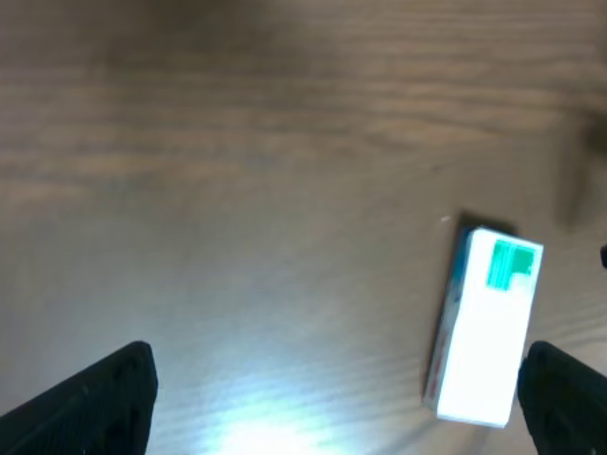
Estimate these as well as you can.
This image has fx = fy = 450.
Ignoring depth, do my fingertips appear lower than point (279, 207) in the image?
Yes.

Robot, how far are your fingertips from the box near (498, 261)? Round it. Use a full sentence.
Right now, the box near (498, 261) is 23 cm from the gripper tips.

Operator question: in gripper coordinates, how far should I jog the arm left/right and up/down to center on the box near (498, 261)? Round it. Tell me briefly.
Go 11 cm to the right and 9 cm down.

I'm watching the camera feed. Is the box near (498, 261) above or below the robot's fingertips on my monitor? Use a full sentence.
In the photo, the box near (498, 261) is above the robot's fingertips.

